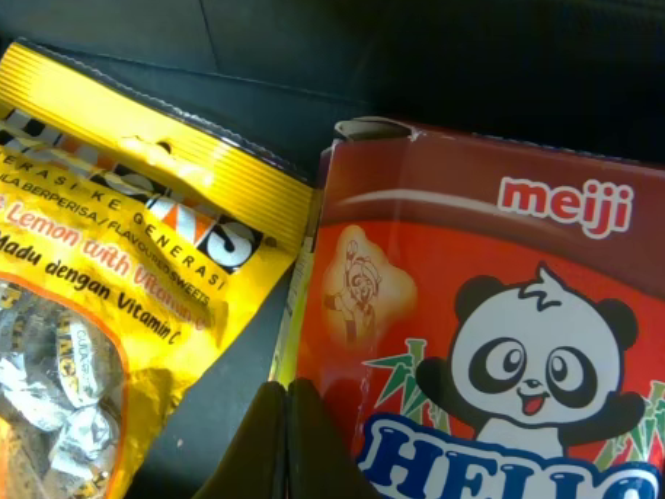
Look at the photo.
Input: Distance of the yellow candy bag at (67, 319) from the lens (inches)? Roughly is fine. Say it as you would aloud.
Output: four inches
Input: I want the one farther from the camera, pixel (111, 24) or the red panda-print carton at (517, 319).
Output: pixel (111, 24)
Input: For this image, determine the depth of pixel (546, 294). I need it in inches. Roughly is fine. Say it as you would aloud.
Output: three inches
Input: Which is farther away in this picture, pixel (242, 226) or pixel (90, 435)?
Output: pixel (242, 226)
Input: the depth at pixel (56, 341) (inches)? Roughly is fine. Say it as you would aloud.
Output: four inches
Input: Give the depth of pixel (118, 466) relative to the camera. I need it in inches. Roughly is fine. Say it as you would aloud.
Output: four inches
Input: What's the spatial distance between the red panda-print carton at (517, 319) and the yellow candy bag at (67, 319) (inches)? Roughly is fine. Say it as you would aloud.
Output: four inches
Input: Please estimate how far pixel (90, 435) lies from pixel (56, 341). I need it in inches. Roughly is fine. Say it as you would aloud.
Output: one inch
